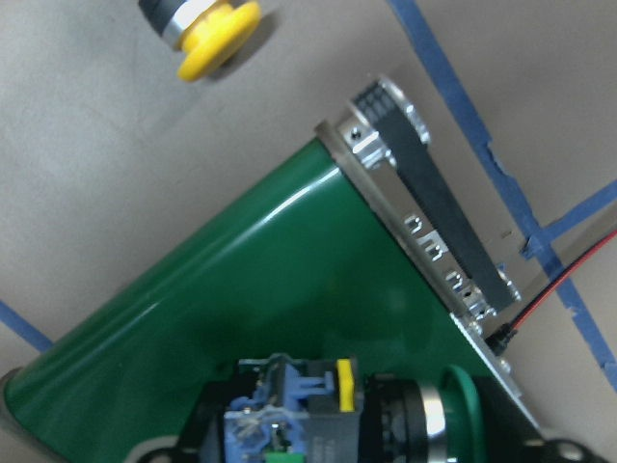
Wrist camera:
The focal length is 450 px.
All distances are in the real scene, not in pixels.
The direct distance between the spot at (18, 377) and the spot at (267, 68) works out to 15.4 centimetres.
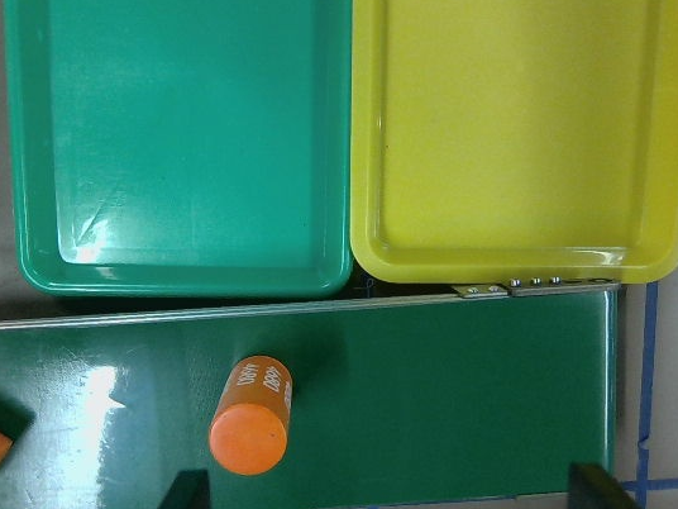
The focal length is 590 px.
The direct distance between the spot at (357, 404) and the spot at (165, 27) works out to 31.5 centimetres.
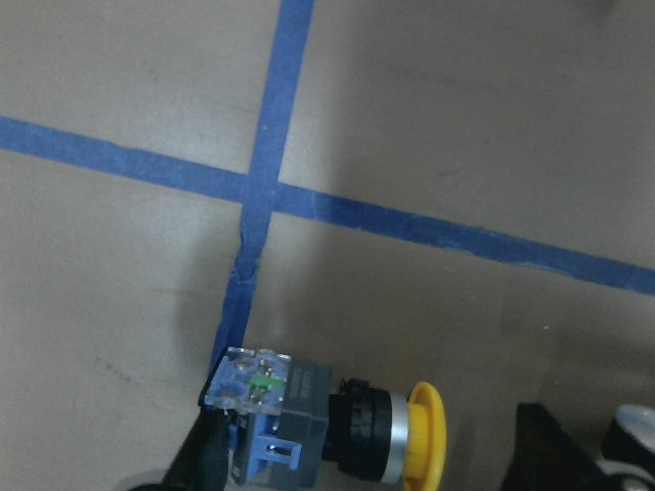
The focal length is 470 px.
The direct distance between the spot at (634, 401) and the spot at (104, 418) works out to 21.1 centimetres.
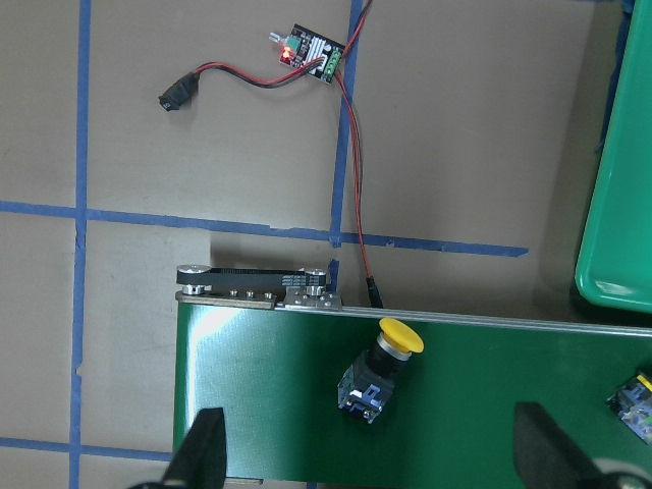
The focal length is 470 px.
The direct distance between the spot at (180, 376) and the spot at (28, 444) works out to 21.8 centimetres.
